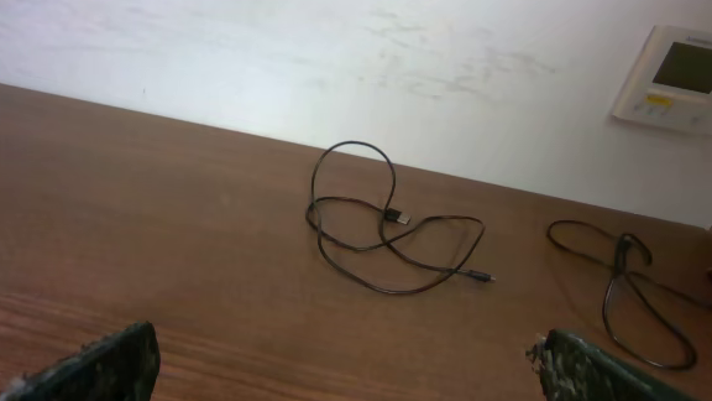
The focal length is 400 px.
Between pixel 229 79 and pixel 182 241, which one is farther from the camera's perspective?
pixel 229 79

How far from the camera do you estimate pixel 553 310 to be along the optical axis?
393 mm

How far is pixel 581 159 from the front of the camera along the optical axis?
1.985 ft

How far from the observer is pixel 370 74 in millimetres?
571

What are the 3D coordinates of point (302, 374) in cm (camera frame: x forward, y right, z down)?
(28.1, -3.8, 12.2)

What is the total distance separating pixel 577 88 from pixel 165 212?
554 millimetres

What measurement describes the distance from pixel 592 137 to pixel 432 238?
31.8 centimetres

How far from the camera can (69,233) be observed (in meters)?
0.359

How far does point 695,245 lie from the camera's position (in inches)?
22.83

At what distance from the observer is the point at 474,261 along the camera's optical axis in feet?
1.440

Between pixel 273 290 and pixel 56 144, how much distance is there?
1.198 ft

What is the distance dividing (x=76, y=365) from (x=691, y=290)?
60.8cm

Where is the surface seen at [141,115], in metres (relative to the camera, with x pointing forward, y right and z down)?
(0.609, -0.328, -0.130)

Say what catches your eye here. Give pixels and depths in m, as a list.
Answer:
- screen (685,76): 0.527 m

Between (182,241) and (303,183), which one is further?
(303,183)

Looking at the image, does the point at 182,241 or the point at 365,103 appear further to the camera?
the point at 365,103

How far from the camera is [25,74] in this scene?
0.610 metres

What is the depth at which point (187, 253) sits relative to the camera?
0.366m
